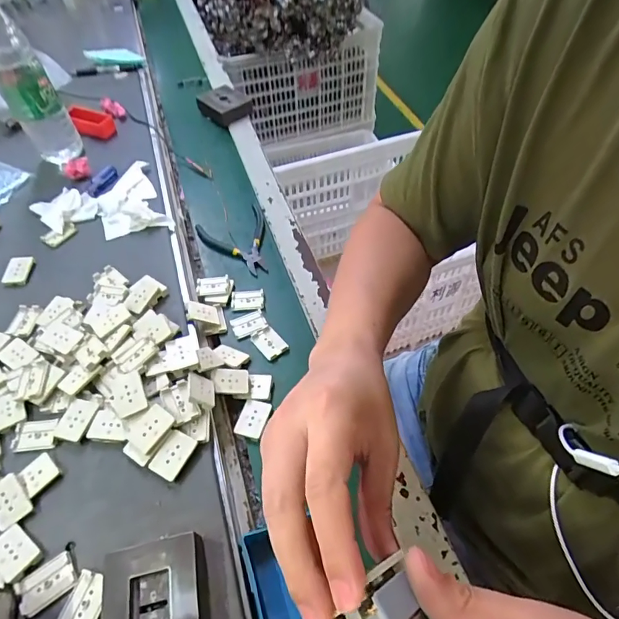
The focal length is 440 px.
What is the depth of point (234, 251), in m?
0.59
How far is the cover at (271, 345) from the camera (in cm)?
49.3
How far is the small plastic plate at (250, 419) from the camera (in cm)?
43.5
